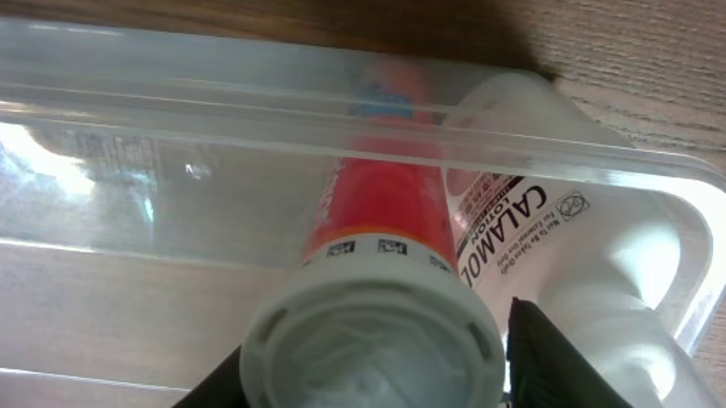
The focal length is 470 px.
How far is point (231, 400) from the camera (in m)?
0.060
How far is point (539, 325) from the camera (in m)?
0.081
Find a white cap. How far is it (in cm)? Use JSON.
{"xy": [371, 347], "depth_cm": 5.9}
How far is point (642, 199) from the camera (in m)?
0.092
